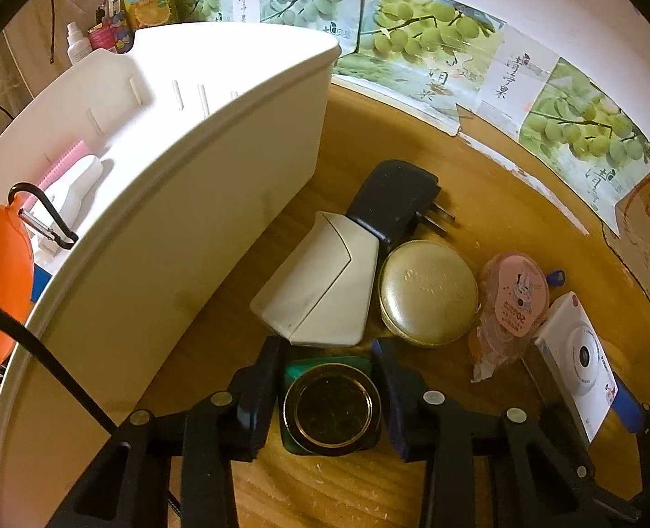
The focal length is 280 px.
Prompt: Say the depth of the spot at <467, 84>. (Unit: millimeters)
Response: 228

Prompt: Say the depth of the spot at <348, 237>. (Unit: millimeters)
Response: 122

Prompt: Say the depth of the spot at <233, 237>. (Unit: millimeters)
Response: 118

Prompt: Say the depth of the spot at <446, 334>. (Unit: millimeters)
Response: 116

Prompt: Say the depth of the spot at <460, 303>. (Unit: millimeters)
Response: 121

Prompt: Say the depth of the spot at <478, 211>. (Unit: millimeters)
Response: 166

